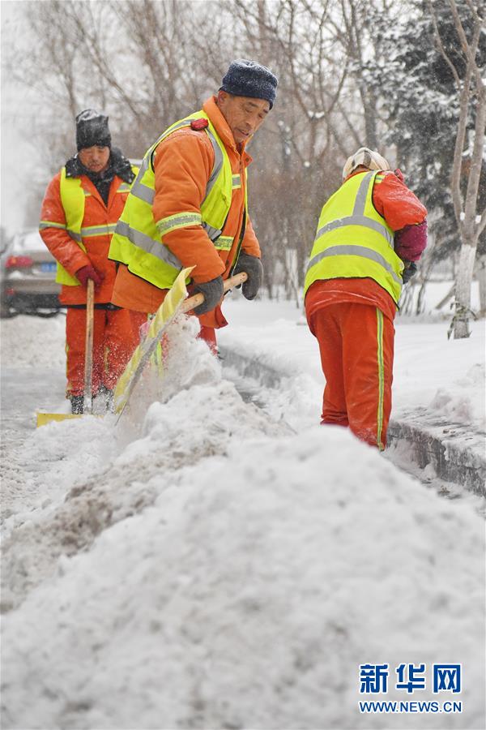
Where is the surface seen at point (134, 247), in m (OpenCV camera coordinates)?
(-0.50, -0.54, 7.89)

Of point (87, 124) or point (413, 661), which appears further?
point (87, 124)

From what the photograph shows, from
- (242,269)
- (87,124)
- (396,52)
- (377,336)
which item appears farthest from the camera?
(396,52)

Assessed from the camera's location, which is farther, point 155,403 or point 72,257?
point 72,257

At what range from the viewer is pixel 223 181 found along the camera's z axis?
784cm

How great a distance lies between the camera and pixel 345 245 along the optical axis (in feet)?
25.8

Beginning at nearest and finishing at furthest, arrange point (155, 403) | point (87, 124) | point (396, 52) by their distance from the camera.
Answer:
point (155, 403), point (87, 124), point (396, 52)

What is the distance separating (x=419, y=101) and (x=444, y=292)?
21.1 meters

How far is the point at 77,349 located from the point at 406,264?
3741mm

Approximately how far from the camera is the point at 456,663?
3.26 meters

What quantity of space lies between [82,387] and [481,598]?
833 centimetres

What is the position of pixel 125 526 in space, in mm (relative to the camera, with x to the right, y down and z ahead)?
(-278, 380, 4023)

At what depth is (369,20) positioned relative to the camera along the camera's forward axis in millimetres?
20578

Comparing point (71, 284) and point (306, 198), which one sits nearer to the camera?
point (71, 284)

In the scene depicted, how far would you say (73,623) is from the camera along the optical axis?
3.53 m

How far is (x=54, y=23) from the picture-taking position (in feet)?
126

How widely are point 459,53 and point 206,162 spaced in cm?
1036

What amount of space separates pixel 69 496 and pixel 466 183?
53.2 feet

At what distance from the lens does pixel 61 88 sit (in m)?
46.1

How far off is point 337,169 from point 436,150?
402 cm

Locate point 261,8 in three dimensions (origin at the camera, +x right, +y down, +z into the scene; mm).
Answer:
(221, -4320, 20672)

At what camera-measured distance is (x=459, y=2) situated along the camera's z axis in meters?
19.1

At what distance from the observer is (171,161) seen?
737 cm
